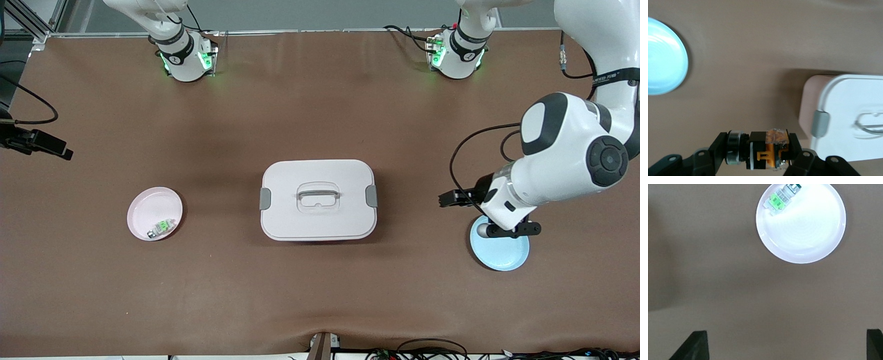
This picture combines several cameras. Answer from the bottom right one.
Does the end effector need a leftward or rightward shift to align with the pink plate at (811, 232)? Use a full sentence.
The side of the gripper that the pink plate at (811, 232) is on is the right.
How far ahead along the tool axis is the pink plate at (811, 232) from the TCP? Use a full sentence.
Along the tool axis, the pink plate at (811, 232) sits beyond the tool tip by 40.7 cm.
